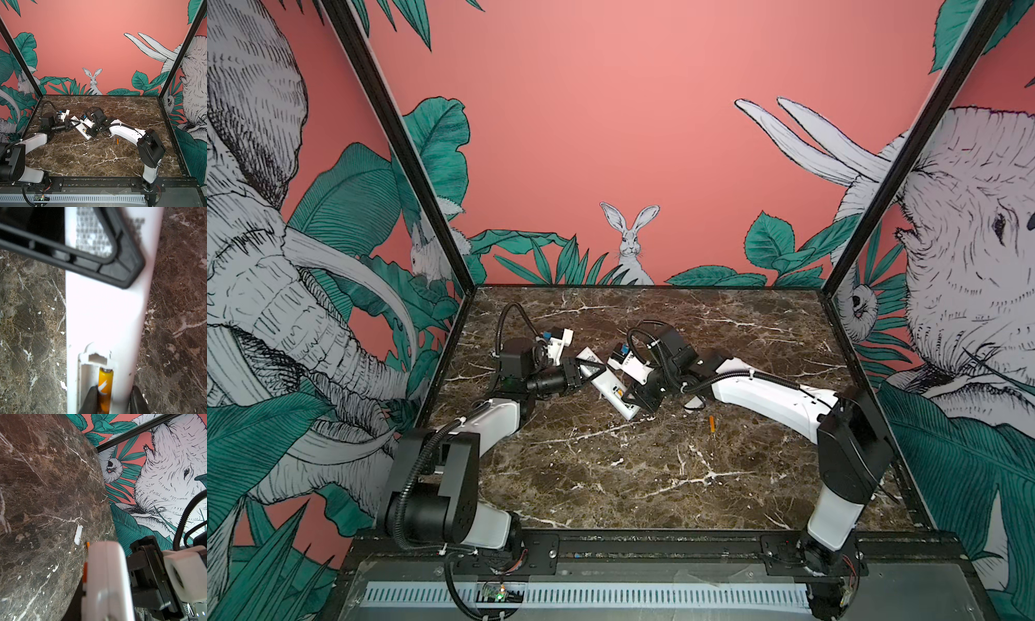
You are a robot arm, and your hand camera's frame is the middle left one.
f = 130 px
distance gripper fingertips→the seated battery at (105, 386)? The fingertips are 1.9 cm from the seated battery at (105, 386).
